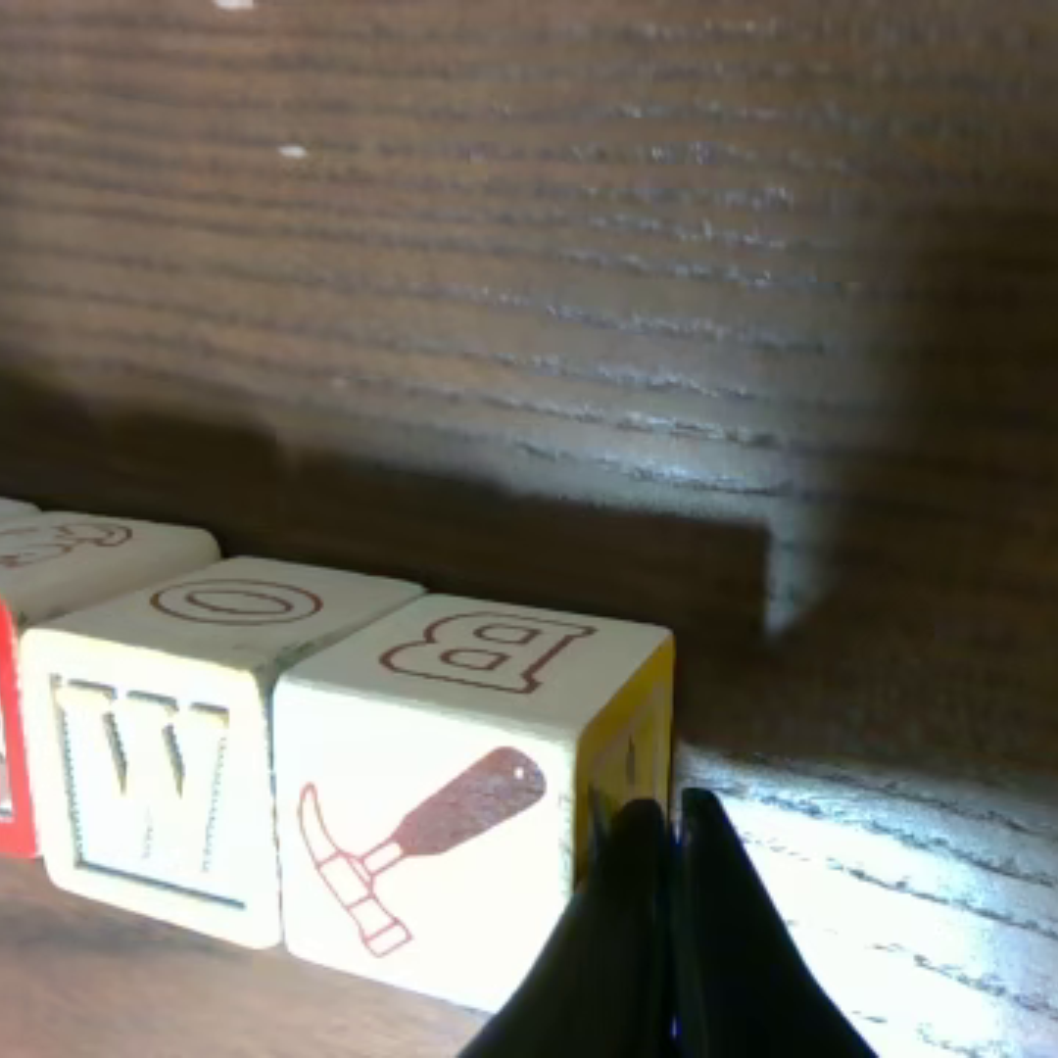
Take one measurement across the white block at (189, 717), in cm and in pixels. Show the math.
True span ≈ 4.0 cm
Opposite edges: (129, 909), (240, 559)
Span in the image = √((240 − 129)² + (909 − 559)²) = 367 px
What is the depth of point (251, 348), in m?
0.116
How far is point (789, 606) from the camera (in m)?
0.101
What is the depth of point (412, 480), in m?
0.112
